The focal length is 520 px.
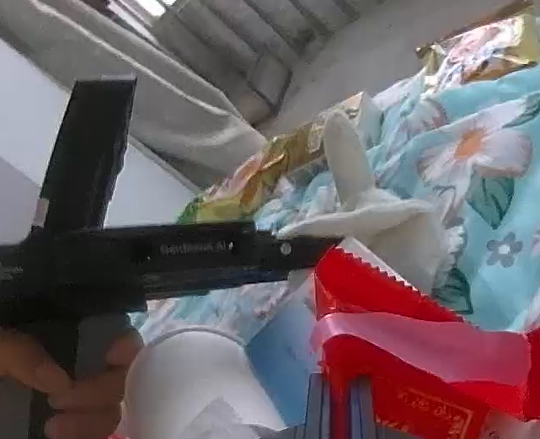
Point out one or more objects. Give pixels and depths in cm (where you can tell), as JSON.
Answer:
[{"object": "red wrapper", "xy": [418, 355], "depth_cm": 11.6}, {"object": "white cloth", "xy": [376, 211]}]

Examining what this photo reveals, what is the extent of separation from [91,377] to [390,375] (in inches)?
5.41

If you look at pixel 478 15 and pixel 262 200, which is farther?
pixel 478 15

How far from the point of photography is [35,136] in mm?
1132

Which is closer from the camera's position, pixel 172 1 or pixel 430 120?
pixel 430 120

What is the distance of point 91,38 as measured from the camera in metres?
1.283

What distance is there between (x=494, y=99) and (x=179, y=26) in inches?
90.96

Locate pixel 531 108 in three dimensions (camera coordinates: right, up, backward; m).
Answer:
(0.125, 0.057, -0.225)

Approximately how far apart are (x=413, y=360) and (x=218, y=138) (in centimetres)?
140.3

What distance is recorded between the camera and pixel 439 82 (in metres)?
0.321

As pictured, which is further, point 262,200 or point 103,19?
point 103,19

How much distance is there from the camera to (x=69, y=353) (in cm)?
19.4

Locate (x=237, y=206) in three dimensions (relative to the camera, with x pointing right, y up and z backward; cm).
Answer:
(-2.7, 1.1, -42.9)

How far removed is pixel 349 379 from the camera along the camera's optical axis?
114 mm

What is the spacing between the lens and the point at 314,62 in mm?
2151

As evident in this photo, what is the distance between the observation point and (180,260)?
0.200m

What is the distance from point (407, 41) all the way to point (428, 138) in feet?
4.953

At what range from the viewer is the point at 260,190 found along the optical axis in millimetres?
427
